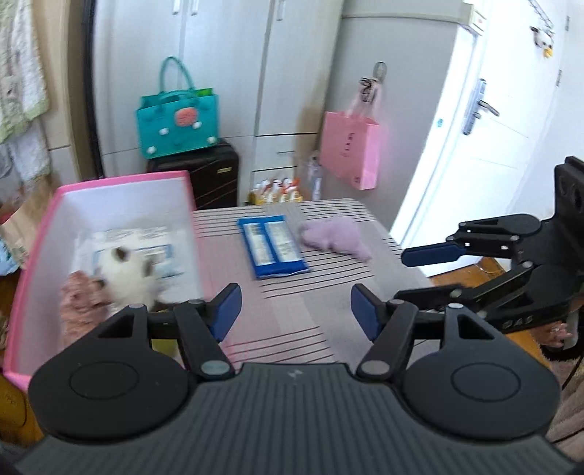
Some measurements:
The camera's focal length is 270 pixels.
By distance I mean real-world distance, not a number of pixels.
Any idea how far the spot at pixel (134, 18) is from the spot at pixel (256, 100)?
I get 651 mm.

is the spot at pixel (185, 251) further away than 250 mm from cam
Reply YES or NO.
YES.

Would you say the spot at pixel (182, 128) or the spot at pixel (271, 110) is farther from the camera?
That would be the spot at pixel (271, 110).

